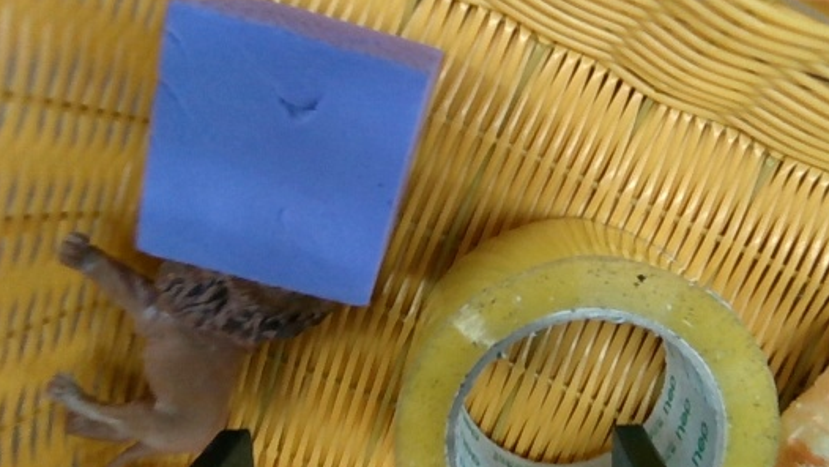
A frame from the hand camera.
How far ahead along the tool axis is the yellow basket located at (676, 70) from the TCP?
1.6 centimetres.

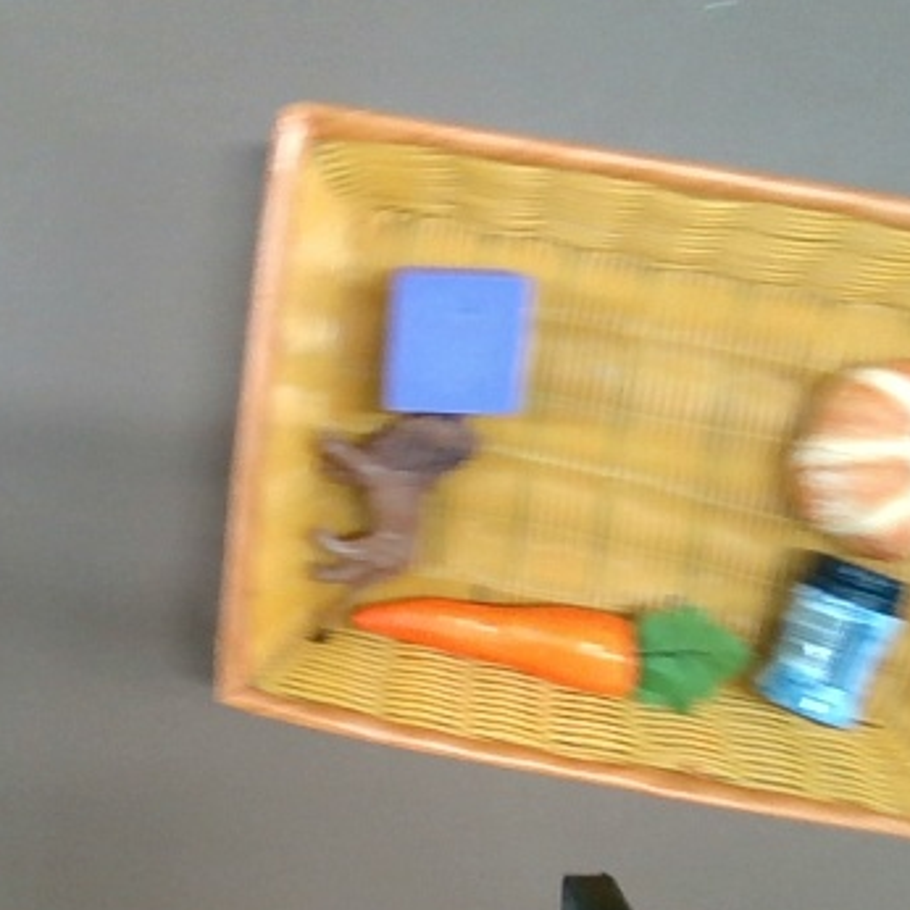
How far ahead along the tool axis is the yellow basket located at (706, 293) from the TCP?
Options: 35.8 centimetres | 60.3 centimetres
35.8 centimetres

